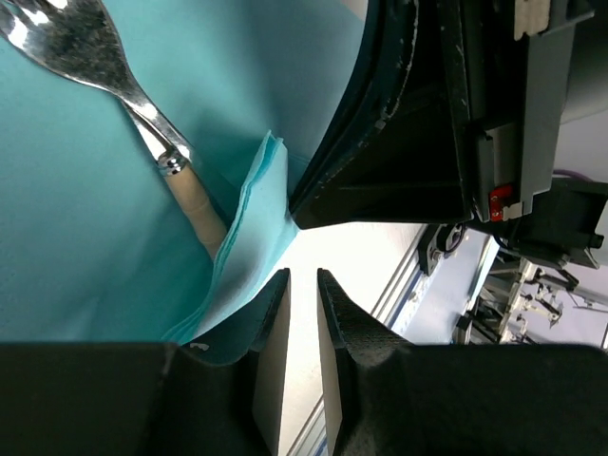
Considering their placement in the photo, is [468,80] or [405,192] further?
[405,192]

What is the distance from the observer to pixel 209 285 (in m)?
0.158

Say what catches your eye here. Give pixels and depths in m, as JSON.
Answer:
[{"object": "silver utensil", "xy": [81, 43], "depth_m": 0.089}]

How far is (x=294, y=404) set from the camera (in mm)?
276

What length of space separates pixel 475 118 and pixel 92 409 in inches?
4.66

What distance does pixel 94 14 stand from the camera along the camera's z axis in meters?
0.090

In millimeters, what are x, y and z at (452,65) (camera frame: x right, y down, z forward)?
(40, -45, 99)

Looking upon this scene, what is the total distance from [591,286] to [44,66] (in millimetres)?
4063

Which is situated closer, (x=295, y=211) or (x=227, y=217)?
(x=227, y=217)

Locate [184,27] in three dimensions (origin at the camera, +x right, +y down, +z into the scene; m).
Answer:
(-0.036, -0.061, 0.110)

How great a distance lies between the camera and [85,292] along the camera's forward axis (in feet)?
0.372

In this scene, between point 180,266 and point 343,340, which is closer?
point 343,340

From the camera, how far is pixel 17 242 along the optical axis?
9.4cm

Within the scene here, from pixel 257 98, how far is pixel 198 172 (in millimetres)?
38

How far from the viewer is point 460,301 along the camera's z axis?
0.763 meters

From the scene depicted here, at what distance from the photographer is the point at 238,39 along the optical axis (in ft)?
0.412

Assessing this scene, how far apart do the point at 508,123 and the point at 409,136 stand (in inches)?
1.24

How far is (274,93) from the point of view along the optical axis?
0.486ft
